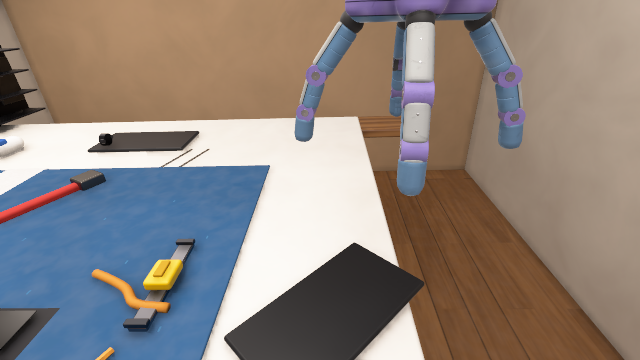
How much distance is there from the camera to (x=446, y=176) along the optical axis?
8.179 feet

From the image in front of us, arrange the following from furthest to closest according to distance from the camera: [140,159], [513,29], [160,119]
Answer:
[160,119] > [513,29] > [140,159]

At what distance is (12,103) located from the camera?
1.514 metres

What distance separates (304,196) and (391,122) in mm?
812

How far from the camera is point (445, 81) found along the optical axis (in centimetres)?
226.5

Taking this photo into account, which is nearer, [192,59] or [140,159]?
[140,159]

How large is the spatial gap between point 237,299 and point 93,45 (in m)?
2.428

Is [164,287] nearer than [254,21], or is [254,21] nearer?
[164,287]

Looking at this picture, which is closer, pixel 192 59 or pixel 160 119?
pixel 192 59

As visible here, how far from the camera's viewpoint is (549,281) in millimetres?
1538

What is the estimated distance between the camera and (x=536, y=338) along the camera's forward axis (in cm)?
128.3

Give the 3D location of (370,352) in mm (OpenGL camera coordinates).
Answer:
(71, -243, -458)

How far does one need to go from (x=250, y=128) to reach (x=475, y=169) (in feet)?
5.851

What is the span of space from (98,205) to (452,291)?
142.9cm

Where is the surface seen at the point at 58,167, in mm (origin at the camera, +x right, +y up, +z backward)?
(-840, 40, -1045)

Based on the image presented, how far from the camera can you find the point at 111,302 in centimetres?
54.1

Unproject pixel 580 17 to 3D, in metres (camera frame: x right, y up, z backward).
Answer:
(1.099, 0.686, -1.373)

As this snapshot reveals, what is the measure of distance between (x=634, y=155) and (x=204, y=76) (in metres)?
2.317

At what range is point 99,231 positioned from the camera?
71.8cm

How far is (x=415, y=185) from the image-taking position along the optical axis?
0.252 meters

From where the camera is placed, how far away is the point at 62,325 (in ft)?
1.653

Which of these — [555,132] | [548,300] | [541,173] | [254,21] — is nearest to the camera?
[548,300]

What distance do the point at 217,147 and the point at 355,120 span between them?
57.6 centimetres
